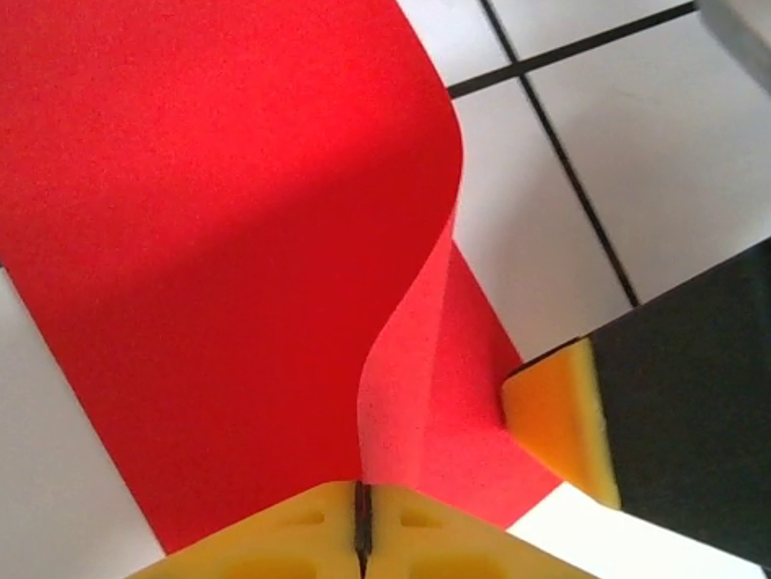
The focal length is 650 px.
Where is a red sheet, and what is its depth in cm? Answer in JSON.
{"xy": [178, 98], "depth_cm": 15.4}
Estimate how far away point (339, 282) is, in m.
0.159
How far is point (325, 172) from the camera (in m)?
0.163
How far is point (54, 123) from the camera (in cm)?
14.3
